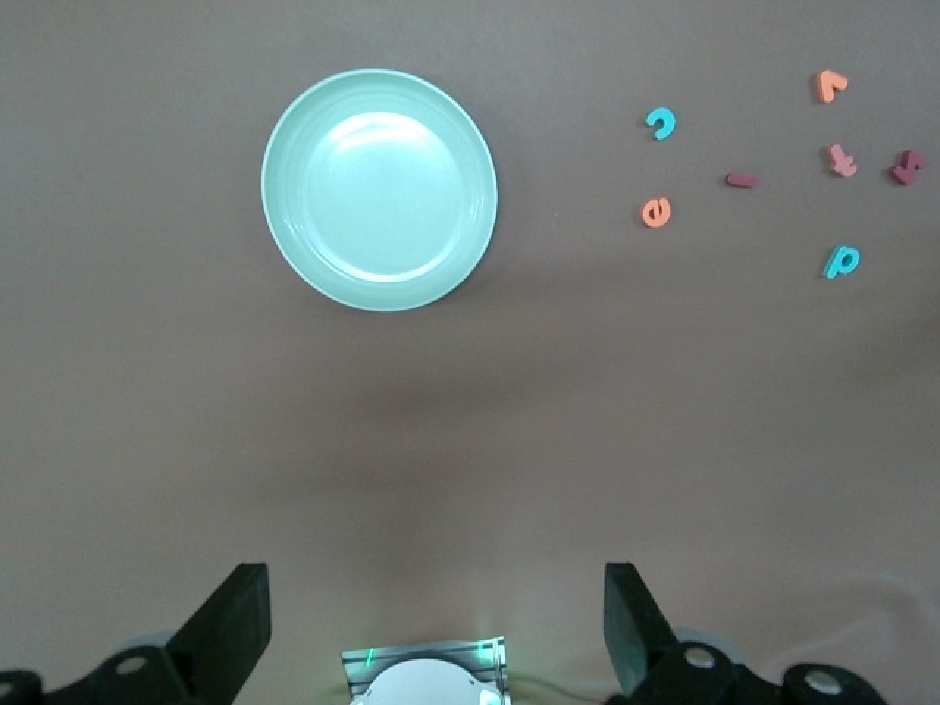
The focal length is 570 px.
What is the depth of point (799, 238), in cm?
53.2
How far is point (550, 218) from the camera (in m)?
0.516
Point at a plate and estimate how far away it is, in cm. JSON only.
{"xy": [379, 175], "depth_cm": 49.3}
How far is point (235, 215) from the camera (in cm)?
50.2
